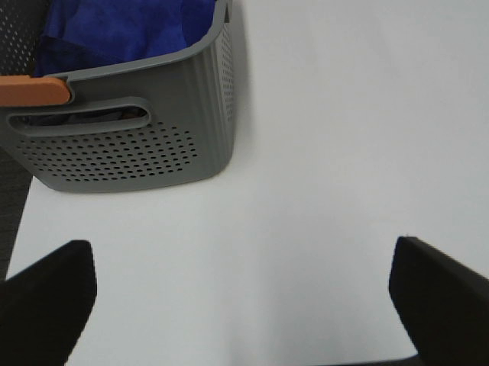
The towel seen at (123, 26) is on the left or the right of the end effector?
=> left
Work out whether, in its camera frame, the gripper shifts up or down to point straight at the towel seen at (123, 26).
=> up
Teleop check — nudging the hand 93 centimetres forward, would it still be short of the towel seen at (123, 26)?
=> nope
